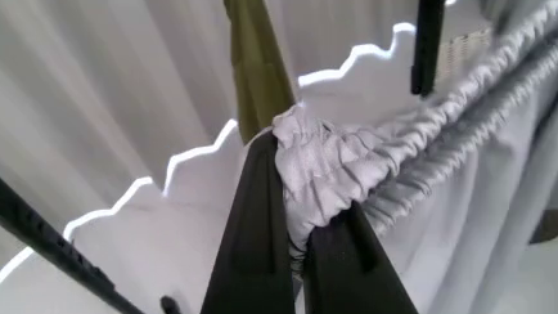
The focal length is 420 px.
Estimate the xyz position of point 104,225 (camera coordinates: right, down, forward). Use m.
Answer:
(-0.590, 0.234, 1.368)

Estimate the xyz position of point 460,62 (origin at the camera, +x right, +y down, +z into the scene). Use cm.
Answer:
(43.4, -22.7, 102.8)

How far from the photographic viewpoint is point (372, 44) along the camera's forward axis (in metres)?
1.704

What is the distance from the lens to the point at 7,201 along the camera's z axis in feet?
1.552

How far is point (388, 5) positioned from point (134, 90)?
102.4cm

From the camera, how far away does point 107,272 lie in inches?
49.34

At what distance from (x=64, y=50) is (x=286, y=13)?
689 millimetres

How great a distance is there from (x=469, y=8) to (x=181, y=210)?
1484 mm

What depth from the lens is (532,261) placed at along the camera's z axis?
1.075 meters

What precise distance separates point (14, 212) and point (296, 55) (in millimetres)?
1176

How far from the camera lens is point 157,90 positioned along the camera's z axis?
126.7cm

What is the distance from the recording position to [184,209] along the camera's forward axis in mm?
1358

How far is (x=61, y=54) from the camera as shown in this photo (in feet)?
3.391

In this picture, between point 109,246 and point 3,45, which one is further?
point 109,246

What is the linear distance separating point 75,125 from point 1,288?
0.607 metres

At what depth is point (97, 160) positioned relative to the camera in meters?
1.282

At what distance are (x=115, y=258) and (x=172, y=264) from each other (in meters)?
0.207

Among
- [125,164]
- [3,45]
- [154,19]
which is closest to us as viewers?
[3,45]

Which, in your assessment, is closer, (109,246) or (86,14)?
(86,14)

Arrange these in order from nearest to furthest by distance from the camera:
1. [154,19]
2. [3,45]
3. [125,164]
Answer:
[3,45] < [154,19] < [125,164]

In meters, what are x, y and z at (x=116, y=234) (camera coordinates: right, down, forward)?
(-0.537, 0.258, 1.337)

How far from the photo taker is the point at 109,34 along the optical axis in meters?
1.077

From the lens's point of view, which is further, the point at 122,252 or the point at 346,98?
the point at 346,98
